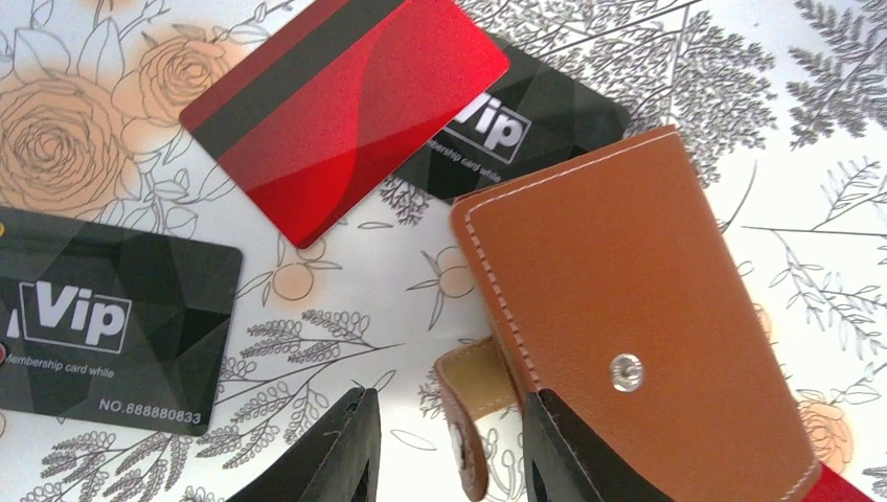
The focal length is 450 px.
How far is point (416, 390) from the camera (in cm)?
13.1
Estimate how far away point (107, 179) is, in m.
0.128
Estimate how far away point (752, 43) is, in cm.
14.7
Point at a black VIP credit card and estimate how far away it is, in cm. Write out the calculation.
Location: (118, 293)
Endpoints: (90, 421), (122, 229)
Size in the image = sqrt((122 - 90)^2 + (421 - 229)^2) = 195 px
True size: about 5.3 cm
Distance = focal length * true size / size in the image = 450 * 5.3 / 195 = 12.2 cm
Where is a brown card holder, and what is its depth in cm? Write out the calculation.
Location: (623, 318)
Endpoints: (445, 414), (751, 306)
Size in the image = sqrt((751 - 445)^2 + (414 - 306)^2) = 324 px
True size: about 8.7 cm
Distance = focal length * true size / size in the image = 450 * 8.7 / 324 = 12.1 cm
